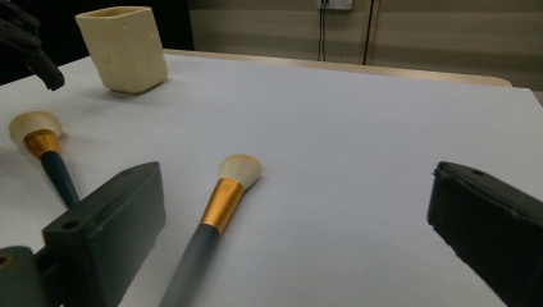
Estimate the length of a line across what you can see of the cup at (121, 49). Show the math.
True span ≈ 9.7 cm
Edges: (92, 58), (159, 39)
Span in pixels = √((159 - 92)² + (58 - 39)²) = 70 px
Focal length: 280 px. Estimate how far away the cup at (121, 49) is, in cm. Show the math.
Distance from the camera = focal length × true span / span in pixels = 280 × 9.7 / 70 = 38.8 cm
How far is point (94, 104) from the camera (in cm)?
40.1
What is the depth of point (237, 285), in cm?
16.8
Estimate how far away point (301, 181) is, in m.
0.24
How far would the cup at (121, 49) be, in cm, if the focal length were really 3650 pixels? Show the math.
Distance from the camera = focal length × true span / span in pixels = 3650 × 9.7 / 70 = 505.8 cm
